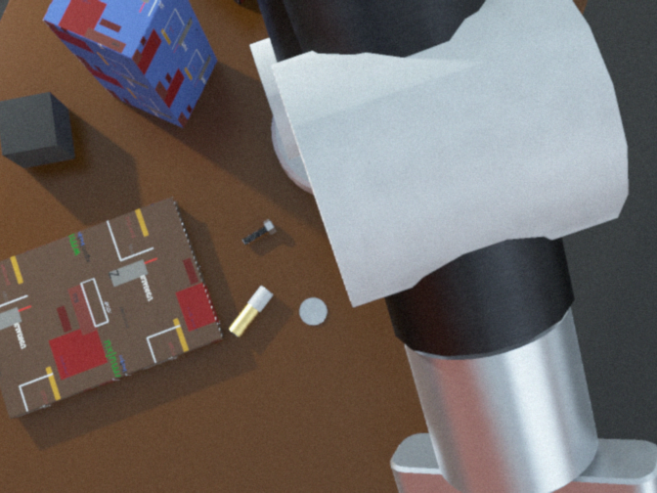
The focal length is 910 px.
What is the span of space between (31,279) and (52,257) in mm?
27

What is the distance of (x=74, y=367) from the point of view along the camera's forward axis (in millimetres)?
832

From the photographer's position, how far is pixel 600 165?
300 millimetres

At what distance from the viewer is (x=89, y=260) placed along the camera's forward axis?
33.30 inches

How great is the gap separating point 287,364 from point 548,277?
53.6 cm

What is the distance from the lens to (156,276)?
841 millimetres

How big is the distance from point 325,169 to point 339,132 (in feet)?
0.04

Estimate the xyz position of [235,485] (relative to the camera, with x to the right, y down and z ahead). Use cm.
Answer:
(-8.5, 21.8, 82.9)

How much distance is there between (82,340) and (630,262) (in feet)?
3.41

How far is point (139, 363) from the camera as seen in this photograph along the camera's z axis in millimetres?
830

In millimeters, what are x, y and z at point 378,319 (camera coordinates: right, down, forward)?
(47, 68, 844)

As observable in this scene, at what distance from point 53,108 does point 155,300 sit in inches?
7.94

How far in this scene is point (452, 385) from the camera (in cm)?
34.3

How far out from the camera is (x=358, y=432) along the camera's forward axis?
830mm

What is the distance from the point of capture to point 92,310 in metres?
0.84

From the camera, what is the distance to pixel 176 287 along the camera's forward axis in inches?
33.00

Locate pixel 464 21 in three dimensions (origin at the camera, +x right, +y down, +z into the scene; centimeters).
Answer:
(4.6, -7.6, 30.6)

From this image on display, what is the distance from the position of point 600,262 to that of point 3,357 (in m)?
1.06
